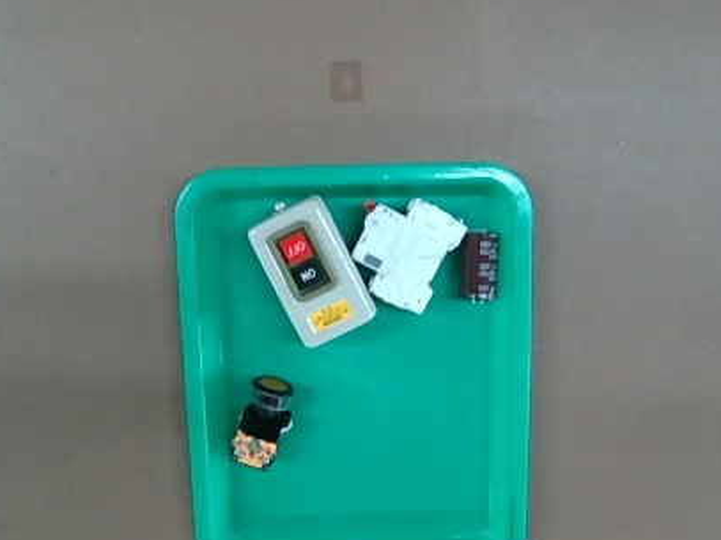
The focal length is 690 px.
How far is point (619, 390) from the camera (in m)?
0.56
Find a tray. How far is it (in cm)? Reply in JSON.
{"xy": [395, 484], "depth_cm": 56.8}
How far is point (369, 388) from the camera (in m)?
0.55
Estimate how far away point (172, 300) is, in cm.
54.3
